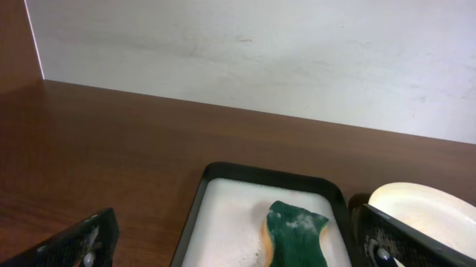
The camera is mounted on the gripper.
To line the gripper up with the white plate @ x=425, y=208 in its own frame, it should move 26.6 cm to the right and 17.2 cm down.
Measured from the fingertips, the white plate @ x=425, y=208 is 36.8 cm away.
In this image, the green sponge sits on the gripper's right.
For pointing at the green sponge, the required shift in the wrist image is down.
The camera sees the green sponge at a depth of 26.5 cm.
